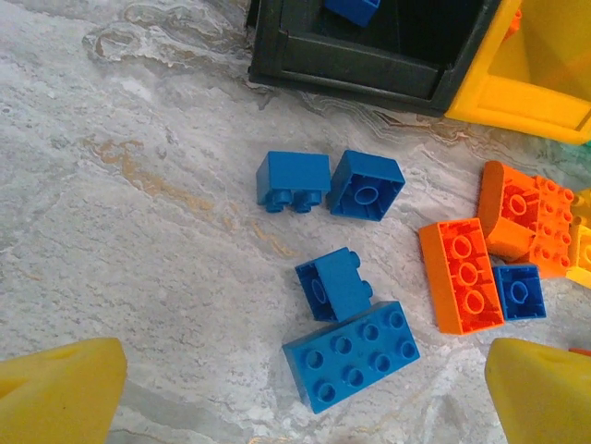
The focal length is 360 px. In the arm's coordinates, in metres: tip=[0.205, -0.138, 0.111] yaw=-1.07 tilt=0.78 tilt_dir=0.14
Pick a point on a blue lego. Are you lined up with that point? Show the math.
Blue lego: pixel (294, 179)
Spot straight below the gripper: (242, 341)
Error right in the picture ≈ 0.017 m
Error up in the picture ≈ 0.076 m
Picture right, in the arm's axes = (cos(yaw), sin(yaw)) = (cos(-1.07), sin(-1.07)) = (0.480, -0.877)
Picture up, in the arm's axes = (-sin(yaw), cos(yaw)) = (0.877, 0.480)
Move = error right * picture right + error up * picture up = 0.017 * (0.480, -0.877) + 0.076 * (0.877, 0.480) = (0.075, 0.022) m
New position = tip + move = (0.205, -0.138) + (0.075, 0.022) = (0.280, -0.116) m
Distance to move = sqrt(0.075^2 + 0.022^2) = 0.078 m
Lined up (within 0.02 m)? 0.078 >= 0.02, so no
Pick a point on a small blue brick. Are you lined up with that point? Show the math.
Small blue brick: pixel (518, 281)
Spot straight below the gripper: (242, 341)
Error right in the picture ≈ 0.169 m
Error up in the picture ≈ 0.033 m
Picture right, in the arm's axes = (cos(yaw), sin(yaw)) = (cos(-1.07), sin(-1.07)) = (0.480, -0.877)
Picture up, in the arm's axes = (-sin(yaw), cos(yaw)) = (0.877, 0.480)
Move = error right * picture right + error up * picture up = 0.169 * (0.480, -0.877) + 0.033 * (0.877, 0.480) = (0.110, -0.132) m
New position = tip + move = (0.205, -0.138) + (0.110, -0.132) = (0.315, -0.270) m
Distance to move = sqrt(0.110^2 + (-0.132)^2) = 0.172 m
Lined up (within 0.02 m)? 0.172 >= 0.02, so no
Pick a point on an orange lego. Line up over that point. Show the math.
Orange lego: pixel (464, 295)
Spot straight below the gripper: (242, 341)
Error right in the picture ≈ 0.122 m
Error up in the picture ≈ 0.023 m
Picture right, in the arm's axes = (cos(yaw), sin(yaw)) = (cos(-1.07), sin(-1.07)) = (0.480, -0.877)
Picture up, in the arm's axes = (-sin(yaw), cos(yaw)) = (0.877, 0.480)
Move = error right * picture right + error up * picture up = 0.122 * (0.480, -0.877) + 0.023 * (0.877, 0.480) = (0.079, -0.096) m
New position = tip + move = (0.205, -0.138) + (0.079, -0.096) = (0.284, -0.234) m
Distance to move = sqrt(0.079^2 + (-0.096)^2) = 0.124 m
Lined up before the move (within 0.02 m)? 0.124 >= 0.02, so no
